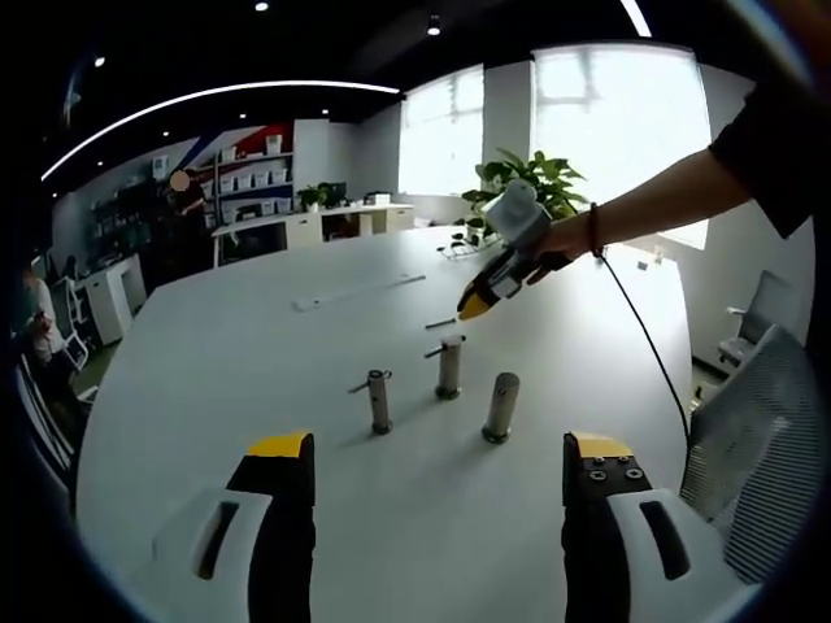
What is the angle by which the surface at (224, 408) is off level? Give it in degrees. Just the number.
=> 0
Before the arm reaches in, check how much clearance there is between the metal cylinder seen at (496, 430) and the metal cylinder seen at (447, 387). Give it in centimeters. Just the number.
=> 5.4
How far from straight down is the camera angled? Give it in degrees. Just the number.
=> 65
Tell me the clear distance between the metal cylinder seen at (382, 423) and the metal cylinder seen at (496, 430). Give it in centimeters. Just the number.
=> 7.9
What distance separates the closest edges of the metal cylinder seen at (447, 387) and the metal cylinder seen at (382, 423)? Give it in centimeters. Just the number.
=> 6.3
